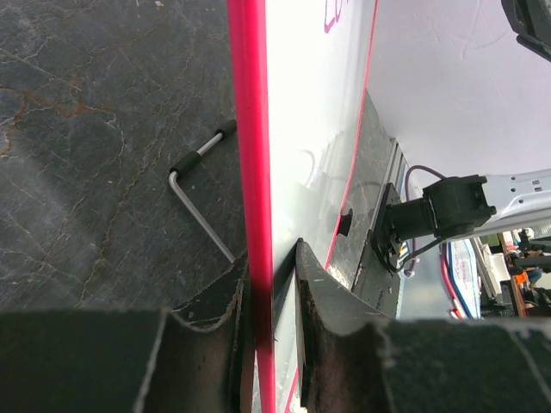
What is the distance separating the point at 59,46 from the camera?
196mm

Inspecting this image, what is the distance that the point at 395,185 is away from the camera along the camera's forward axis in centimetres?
68.4

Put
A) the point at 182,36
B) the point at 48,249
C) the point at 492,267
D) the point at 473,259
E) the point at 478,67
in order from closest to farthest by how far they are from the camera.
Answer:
the point at 48,249 < the point at 182,36 < the point at 478,67 < the point at 473,259 < the point at 492,267

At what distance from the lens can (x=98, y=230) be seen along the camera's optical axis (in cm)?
18.5

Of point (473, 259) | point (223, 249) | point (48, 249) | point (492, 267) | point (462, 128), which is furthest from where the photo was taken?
point (492, 267)

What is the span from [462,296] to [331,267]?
2.149 feet

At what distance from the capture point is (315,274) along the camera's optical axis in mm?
109

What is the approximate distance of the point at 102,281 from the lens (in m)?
0.179

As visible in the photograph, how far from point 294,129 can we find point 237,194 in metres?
0.185

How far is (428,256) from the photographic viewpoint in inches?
29.76

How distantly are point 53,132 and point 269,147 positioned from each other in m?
0.158

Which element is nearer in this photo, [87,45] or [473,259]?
[87,45]

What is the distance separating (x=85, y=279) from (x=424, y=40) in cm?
74.0

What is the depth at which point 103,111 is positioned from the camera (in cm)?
20.7

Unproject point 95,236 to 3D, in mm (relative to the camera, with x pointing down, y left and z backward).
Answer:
(16, 101, -183)

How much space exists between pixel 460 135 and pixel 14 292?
833 millimetres

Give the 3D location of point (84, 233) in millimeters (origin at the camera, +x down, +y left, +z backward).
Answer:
(14, 104, -178)

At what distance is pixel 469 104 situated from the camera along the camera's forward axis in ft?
2.349

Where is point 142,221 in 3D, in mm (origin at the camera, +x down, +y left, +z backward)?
(9, 85, -208)

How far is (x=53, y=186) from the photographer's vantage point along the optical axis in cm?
17.2

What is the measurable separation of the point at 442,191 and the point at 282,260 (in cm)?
44.8

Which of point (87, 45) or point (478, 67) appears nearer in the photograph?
point (87, 45)

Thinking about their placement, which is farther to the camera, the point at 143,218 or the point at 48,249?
the point at 143,218
